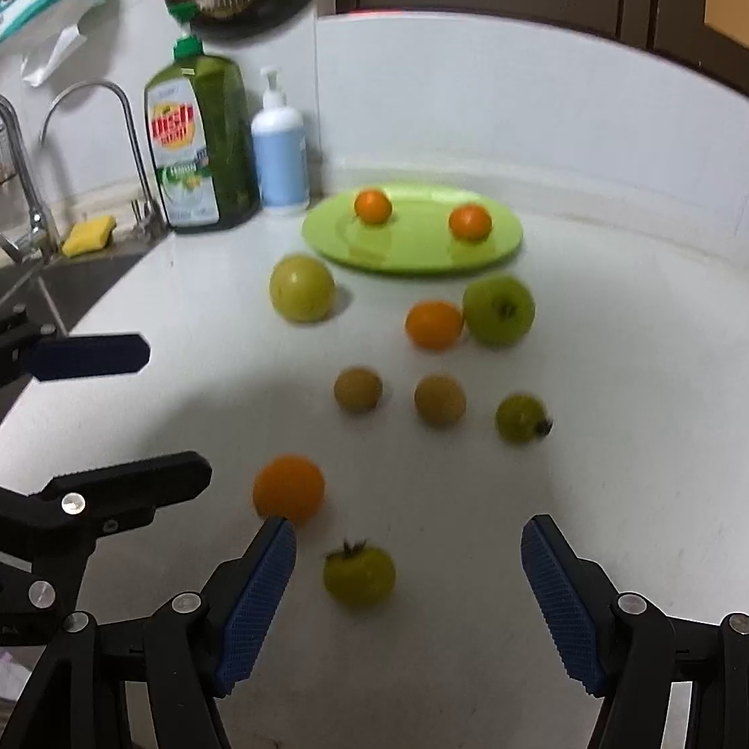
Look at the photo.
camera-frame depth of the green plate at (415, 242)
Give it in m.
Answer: 0.382 m
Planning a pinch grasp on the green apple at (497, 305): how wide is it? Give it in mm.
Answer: 48 mm
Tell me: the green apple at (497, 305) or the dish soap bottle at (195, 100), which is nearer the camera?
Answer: the green apple
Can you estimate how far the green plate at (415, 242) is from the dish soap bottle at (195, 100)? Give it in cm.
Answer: 29.0 cm
